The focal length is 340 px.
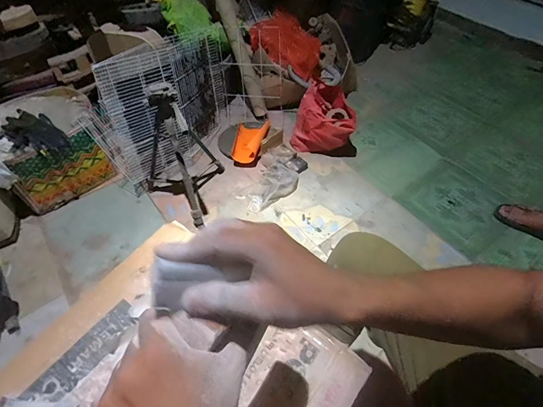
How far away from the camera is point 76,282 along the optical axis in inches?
47.09

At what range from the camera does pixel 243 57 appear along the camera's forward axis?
1.52 m

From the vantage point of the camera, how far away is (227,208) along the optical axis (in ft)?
4.60

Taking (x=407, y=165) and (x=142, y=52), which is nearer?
(x=142, y=52)

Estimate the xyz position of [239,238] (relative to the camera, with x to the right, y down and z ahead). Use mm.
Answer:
(-24, 26, 262)

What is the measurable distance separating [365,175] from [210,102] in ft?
2.54

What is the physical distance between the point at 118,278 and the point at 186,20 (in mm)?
1150

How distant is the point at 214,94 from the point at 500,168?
1.34 m

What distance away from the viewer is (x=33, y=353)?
0.67 meters

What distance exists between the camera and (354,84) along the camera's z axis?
1767 millimetres

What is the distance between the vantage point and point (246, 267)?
27.5 centimetres

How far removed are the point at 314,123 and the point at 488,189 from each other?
782 millimetres

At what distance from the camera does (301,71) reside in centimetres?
155.0

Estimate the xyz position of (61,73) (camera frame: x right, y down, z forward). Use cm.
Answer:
(-85.8, -53.7, 138.7)

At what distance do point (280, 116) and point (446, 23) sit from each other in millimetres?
1406

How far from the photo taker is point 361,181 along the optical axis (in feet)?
4.77

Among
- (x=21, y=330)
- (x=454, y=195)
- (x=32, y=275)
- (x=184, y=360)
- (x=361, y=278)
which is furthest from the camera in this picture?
(x=454, y=195)

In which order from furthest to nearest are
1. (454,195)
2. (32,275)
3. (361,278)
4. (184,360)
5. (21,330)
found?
(454,195) > (32,275) > (21,330) > (361,278) > (184,360)

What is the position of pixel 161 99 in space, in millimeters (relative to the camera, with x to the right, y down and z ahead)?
(-334, -319, 1032)

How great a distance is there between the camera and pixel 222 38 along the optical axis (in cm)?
146.9

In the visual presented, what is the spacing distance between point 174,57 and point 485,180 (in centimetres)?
139.9

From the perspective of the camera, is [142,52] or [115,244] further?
[115,244]

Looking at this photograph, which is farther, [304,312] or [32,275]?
[32,275]
